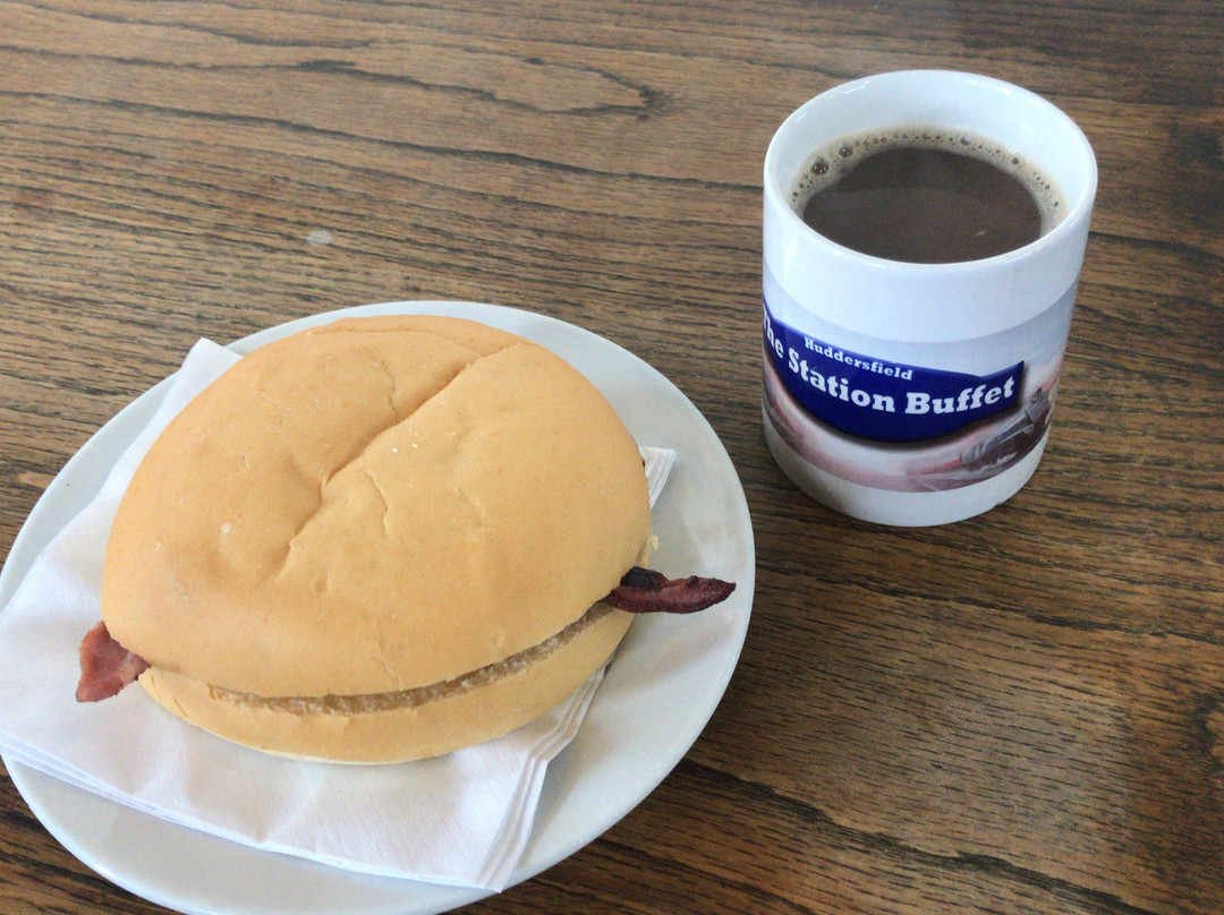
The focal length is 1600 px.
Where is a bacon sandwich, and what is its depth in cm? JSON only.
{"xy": [381, 546], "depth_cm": 38.4}
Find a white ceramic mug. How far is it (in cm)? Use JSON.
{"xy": [917, 328], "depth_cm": 39.5}
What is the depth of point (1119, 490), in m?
0.465
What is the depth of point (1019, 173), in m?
0.425
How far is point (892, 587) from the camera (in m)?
0.447
